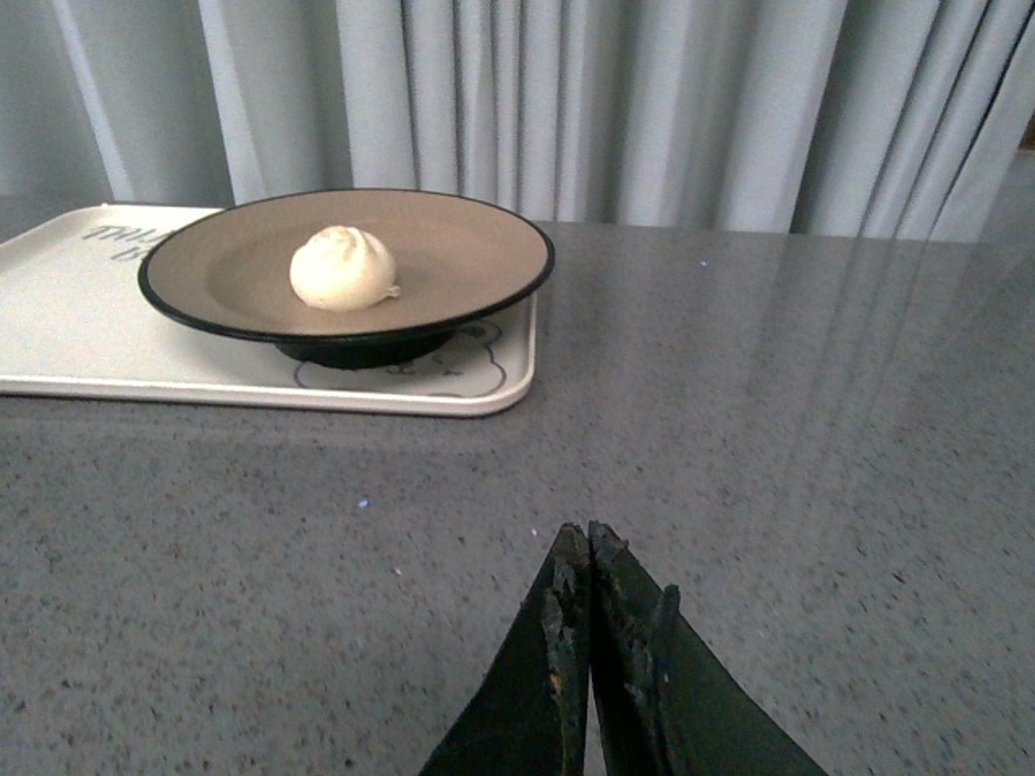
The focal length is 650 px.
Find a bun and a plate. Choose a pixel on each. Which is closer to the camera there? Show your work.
Bun: pixel (343, 269), depth ≈ 34.5 cm
Plate: pixel (471, 243), depth ≈ 42.1 cm
Depths: 34.5 < 42.1
Closer to the camera: bun
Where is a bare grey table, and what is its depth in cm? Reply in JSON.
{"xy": [809, 485], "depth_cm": 28.4}
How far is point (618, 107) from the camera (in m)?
0.557
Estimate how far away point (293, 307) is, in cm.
35.6
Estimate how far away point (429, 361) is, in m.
0.359
